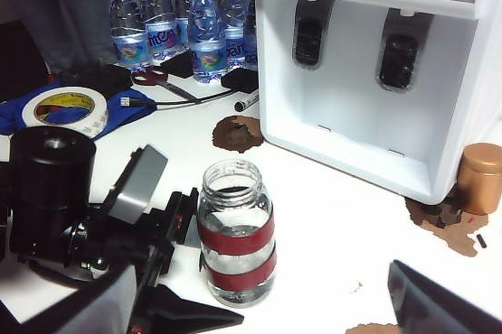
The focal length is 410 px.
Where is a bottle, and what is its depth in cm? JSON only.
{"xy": [236, 236], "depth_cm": 32.0}
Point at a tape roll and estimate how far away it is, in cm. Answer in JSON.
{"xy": [66, 110], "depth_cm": 64.6}
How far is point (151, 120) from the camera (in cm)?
66.6
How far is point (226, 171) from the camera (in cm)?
34.0
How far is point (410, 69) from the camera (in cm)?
41.4
